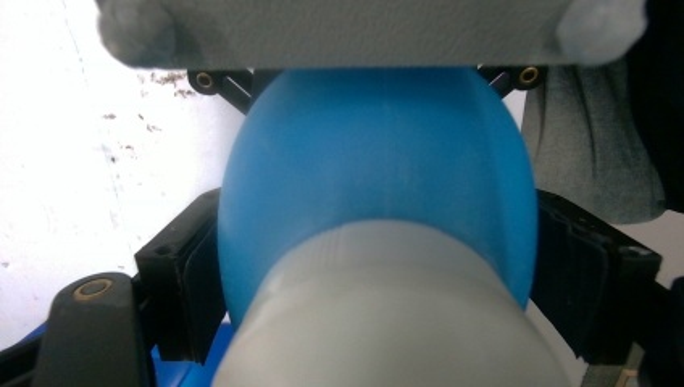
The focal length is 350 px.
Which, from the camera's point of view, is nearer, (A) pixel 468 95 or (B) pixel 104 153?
(A) pixel 468 95

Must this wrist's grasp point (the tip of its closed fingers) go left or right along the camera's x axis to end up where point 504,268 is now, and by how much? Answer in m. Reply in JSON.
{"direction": "right", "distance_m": 0.022}

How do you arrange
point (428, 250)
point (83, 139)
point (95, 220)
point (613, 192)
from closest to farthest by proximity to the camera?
point (428, 250)
point (83, 139)
point (95, 220)
point (613, 192)

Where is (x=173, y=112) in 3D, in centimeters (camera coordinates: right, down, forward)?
(-11.7, -5.7, 24.3)

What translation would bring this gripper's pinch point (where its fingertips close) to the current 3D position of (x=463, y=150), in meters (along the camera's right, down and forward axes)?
(0.013, -0.015, -0.046)

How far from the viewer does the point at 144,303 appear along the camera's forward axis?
70 millimetres

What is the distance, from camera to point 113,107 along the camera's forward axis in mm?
244

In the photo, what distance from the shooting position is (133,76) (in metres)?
0.237

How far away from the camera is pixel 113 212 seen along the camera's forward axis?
10.75 inches

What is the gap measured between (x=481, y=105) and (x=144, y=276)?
76mm

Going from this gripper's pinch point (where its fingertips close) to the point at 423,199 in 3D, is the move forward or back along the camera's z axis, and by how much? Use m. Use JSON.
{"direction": "back", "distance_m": 0.047}

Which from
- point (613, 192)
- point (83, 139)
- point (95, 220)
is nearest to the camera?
point (83, 139)

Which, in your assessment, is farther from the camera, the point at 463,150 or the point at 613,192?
the point at 613,192

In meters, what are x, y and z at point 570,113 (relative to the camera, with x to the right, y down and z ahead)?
(0.229, -0.079, 0.345)

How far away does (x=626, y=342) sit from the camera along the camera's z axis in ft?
0.230

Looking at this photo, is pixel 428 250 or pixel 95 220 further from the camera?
pixel 95 220

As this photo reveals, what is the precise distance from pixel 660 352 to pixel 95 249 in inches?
13.47

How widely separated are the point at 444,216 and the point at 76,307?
0.069 meters

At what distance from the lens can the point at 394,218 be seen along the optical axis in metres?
0.065

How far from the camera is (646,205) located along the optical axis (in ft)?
1.177

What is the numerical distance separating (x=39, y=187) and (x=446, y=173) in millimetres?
325

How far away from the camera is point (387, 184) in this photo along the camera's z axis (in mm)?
64

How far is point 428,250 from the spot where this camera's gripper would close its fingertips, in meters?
0.056

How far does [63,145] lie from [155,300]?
255mm

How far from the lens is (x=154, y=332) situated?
0.073 metres

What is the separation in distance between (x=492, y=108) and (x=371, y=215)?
0.108 ft

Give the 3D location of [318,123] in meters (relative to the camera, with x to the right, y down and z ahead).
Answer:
(-0.004, -0.013, 0.066)
